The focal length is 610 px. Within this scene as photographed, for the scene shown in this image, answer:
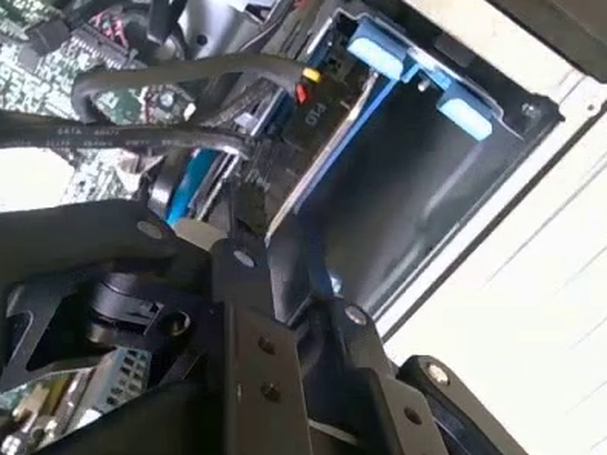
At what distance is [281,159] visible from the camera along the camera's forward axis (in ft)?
0.633

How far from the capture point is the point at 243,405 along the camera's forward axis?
77 mm

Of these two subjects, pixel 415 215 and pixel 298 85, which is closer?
pixel 298 85

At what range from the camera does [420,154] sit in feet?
0.851

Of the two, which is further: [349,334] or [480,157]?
[480,157]

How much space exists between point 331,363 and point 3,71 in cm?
28.2

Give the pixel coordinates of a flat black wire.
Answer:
[91,131]

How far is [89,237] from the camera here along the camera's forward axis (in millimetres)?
95

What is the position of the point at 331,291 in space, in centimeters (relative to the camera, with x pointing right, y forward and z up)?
(0.6, 12.9, -1.4)

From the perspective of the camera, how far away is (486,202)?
186mm

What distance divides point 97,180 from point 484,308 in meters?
0.252

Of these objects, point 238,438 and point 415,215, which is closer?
point 238,438

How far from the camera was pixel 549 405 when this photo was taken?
43.2cm

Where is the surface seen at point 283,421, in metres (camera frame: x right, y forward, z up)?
(-0.003, 0.078, -0.025)

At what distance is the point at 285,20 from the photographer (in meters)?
0.228

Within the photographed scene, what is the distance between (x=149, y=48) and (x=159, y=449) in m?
0.273

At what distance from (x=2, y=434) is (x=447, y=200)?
13.45 inches

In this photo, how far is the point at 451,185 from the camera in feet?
0.728
